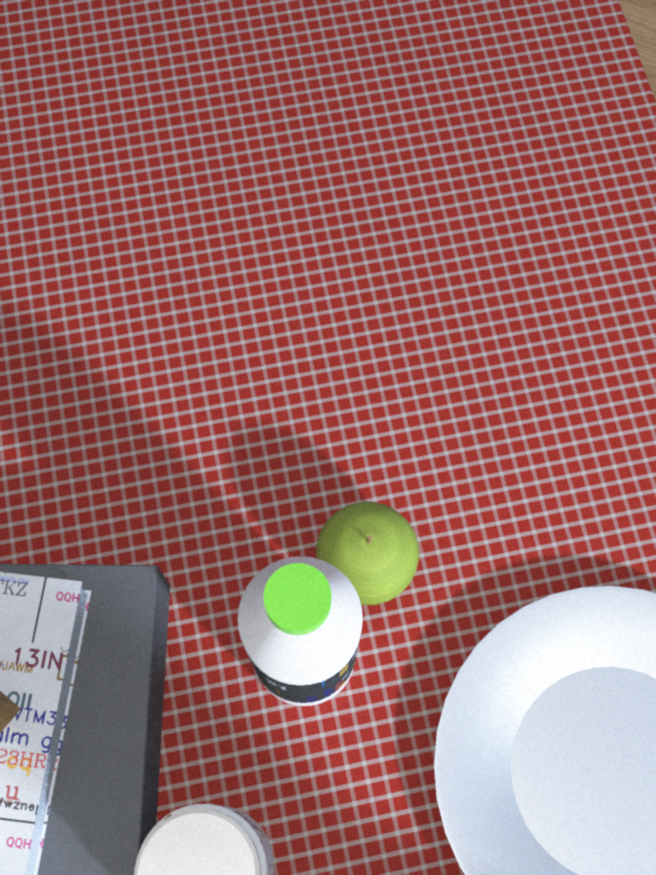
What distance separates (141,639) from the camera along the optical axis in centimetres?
59.0

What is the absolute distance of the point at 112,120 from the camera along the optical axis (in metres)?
0.764

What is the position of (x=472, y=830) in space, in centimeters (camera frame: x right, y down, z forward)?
(7.9, 21.4, 59.7)

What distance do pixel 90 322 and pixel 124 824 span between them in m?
0.316

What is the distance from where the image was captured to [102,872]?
551mm

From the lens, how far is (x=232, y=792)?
2.022ft

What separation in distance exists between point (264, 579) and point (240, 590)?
0.137m

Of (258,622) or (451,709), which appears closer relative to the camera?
(258,622)

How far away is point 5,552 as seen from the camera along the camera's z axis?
662 millimetres

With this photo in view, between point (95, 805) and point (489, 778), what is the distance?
21.5 centimetres

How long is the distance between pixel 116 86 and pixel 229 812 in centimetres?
50.2

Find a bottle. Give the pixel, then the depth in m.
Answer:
(301, 629), 0.476 m

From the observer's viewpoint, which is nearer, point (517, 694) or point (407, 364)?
point (517, 694)

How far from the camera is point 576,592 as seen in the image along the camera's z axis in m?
0.637

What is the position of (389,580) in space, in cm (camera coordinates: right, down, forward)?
(3.4, 8.0, 61.0)

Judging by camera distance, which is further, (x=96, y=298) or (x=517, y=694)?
(x=96, y=298)

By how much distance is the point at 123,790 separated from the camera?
56.4cm

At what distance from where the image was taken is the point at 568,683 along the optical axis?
63.3cm
